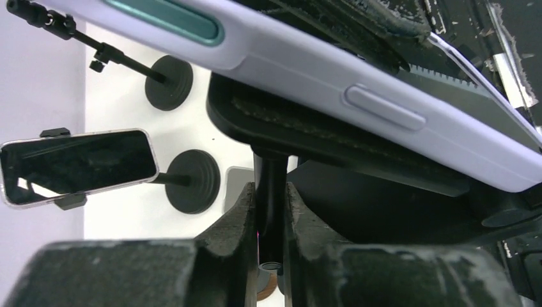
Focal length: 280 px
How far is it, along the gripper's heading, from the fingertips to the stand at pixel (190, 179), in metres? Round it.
Estimated 0.19 m.

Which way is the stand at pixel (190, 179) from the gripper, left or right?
My answer: left.

